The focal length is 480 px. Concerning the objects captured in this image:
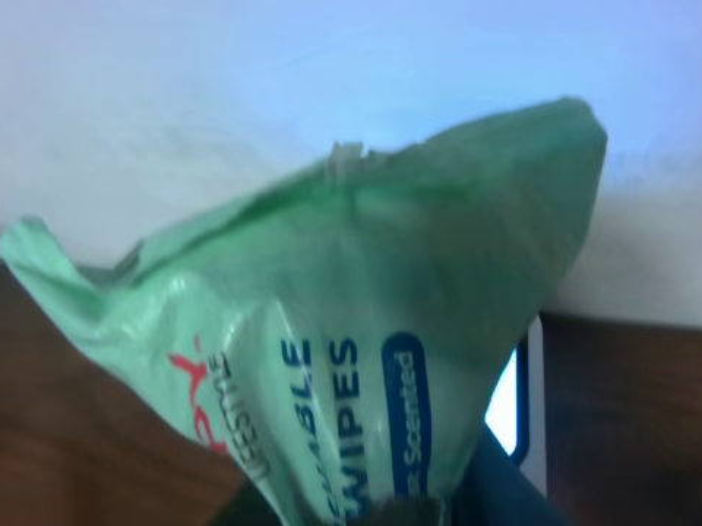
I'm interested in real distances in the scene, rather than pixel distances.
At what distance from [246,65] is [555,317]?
0.857 feet

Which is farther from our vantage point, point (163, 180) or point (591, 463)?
point (163, 180)

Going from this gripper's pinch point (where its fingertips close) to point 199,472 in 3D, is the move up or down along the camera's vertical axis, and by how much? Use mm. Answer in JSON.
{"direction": "down", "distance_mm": 104}

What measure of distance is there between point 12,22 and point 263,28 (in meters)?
0.140

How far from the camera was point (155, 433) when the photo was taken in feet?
1.108

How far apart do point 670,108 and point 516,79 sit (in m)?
0.067

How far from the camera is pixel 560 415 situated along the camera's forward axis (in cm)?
29.5

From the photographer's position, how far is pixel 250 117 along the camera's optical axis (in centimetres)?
25.8

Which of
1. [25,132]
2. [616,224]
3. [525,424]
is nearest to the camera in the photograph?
[525,424]

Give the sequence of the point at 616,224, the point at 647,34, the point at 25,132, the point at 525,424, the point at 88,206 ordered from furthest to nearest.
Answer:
the point at 88,206 → the point at 25,132 → the point at 616,224 → the point at 525,424 → the point at 647,34

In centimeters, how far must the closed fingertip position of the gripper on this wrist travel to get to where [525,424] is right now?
15.7

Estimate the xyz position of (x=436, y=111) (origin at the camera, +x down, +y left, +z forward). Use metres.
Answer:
(-0.073, -0.041, 0.227)

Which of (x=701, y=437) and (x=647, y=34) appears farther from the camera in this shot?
(x=701, y=437)

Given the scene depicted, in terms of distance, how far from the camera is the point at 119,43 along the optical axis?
24.1 cm

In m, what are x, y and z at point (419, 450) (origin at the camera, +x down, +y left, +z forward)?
(0.024, -0.009, 0.060)

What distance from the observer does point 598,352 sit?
31.4 cm

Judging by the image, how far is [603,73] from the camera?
0.193m

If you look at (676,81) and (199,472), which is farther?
(199,472)

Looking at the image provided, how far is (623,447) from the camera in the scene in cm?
27.7

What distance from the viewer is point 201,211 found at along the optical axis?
13.26 inches

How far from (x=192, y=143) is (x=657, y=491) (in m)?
0.335

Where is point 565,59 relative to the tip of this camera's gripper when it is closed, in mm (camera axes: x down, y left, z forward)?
(-119, -86, 98)

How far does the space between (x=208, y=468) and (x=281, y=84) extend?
0.809 feet

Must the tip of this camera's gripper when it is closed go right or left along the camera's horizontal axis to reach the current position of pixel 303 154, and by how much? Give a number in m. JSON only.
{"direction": "left", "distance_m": 0.030}

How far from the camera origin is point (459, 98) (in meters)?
0.219

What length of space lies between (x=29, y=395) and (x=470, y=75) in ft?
1.295

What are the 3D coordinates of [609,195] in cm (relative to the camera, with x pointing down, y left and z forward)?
(-3.5, -13.4, 24.2)
